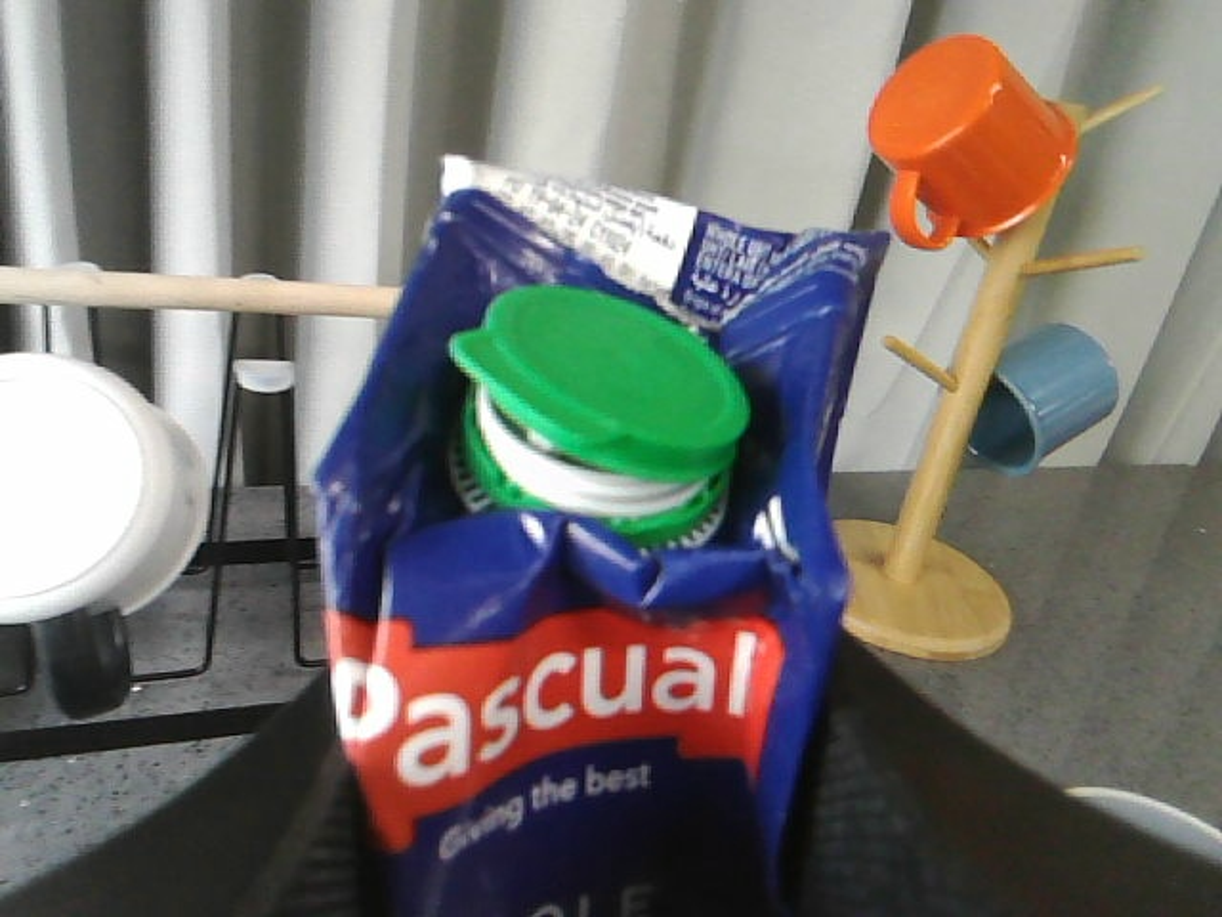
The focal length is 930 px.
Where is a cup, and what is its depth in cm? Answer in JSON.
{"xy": [978, 151], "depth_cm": 41.5}
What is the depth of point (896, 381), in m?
0.694
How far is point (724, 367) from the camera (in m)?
0.096
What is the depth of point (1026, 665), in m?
0.523
